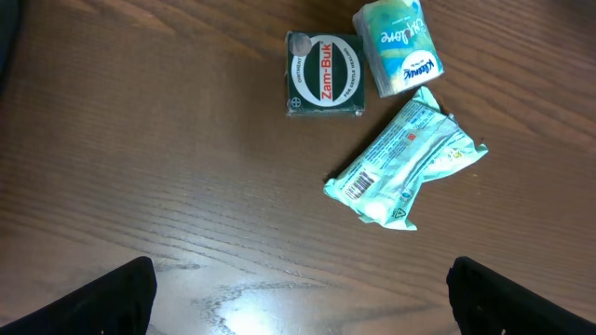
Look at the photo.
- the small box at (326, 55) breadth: 6.1 centimetres.
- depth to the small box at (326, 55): 23.8 centimetres.
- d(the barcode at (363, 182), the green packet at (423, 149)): 5.4 centimetres.
